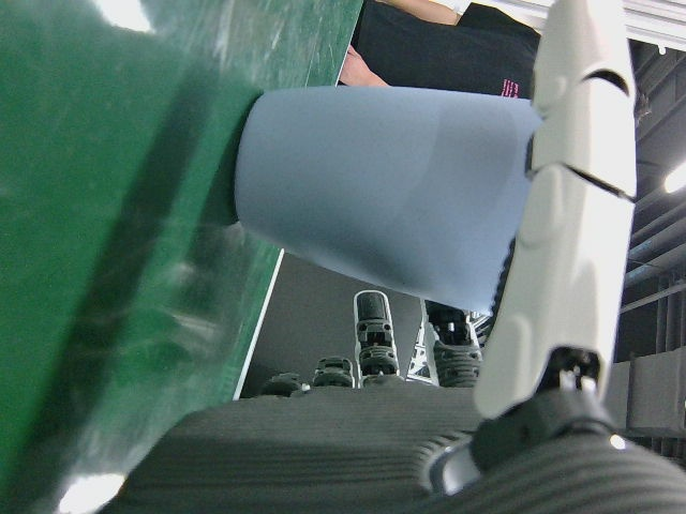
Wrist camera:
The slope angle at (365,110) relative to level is 71°.
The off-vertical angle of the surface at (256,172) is 16°.
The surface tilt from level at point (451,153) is 72°.
